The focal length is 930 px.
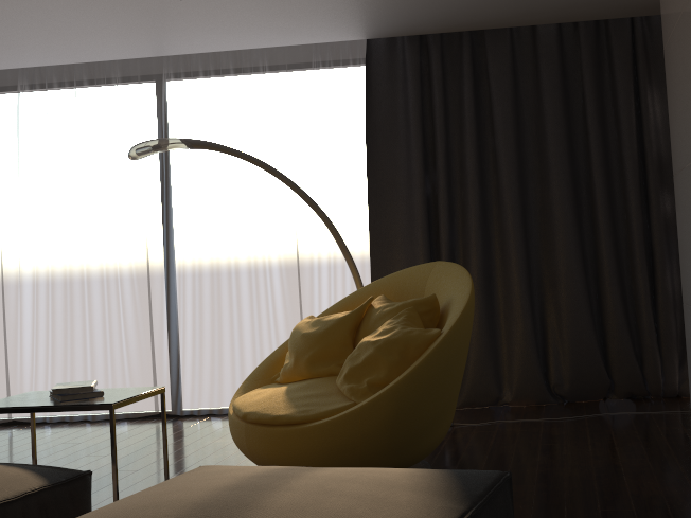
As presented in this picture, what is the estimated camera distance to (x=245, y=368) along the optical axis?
6708mm

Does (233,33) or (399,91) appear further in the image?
(399,91)

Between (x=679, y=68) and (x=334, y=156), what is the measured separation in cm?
279

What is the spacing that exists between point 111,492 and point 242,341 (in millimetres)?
2239

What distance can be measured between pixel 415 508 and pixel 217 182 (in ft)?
15.6

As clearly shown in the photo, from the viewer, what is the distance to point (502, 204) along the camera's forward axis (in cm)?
613

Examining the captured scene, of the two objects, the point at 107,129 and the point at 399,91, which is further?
the point at 107,129

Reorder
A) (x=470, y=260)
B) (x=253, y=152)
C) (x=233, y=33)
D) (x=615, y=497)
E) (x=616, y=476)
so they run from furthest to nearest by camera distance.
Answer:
(x=253, y=152) → (x=470, y=260) → (x=233, y=33) → (x=616, y=476) → (x=615, y=497)

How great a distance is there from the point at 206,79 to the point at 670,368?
3814 millimetres

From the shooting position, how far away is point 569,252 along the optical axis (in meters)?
6.05

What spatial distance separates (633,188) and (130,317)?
3.64m

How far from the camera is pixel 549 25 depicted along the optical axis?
6.05 metres

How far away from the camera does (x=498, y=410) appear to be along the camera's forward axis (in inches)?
242

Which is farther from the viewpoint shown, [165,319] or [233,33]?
[165,319]

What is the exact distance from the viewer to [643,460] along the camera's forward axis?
4413mm

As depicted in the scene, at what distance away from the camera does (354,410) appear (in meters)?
3.88

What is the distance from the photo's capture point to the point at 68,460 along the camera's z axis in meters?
5.46

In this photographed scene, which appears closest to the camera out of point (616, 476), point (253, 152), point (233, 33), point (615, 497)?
point (615, 497)

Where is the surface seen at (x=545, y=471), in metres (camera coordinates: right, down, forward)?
(0.93, 0.99, 4.32)

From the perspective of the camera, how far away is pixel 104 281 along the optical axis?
6.90m

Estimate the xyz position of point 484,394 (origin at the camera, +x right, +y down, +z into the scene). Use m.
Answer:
(0.94, 0.91, 6.25)

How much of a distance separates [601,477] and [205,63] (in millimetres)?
4185

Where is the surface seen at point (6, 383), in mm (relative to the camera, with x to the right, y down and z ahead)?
(-2458, 905, 6965)
